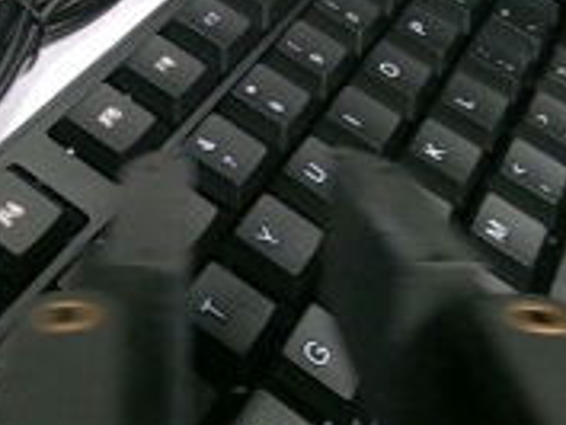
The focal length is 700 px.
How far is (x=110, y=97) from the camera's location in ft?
0.458

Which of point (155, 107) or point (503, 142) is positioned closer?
point (155, 107)

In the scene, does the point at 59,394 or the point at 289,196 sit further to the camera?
the point at 289,196

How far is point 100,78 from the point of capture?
14.6cm

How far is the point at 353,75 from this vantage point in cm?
16.8

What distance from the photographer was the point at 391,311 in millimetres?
82

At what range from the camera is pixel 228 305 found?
0.125 m

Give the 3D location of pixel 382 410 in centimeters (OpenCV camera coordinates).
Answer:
(1.1, 2.4, 8.7)

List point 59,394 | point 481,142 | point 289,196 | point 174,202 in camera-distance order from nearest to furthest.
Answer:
point 59,394 → point 174,202 → point 289,196 → point 481,142

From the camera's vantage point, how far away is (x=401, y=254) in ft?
0.265

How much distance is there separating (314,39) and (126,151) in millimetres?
57

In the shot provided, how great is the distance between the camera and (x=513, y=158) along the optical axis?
0.164 m

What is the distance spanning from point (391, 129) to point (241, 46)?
0.128ft

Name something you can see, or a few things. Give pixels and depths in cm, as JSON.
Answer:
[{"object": "letter keys", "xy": [417, 20], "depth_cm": 17.9}]

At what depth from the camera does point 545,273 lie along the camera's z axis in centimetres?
15.4

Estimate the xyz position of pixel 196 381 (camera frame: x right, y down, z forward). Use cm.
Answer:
(-1.5, 2.8, 11.7)
